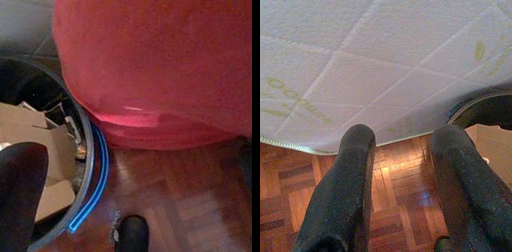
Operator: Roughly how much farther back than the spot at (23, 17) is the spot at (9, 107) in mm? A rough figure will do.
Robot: 87 millimeters.
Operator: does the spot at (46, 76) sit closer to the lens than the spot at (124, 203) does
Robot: Yep.
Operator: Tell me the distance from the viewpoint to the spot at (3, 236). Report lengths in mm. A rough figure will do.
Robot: 63 millimeters.
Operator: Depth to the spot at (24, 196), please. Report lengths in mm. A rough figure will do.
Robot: 75 millimeters.
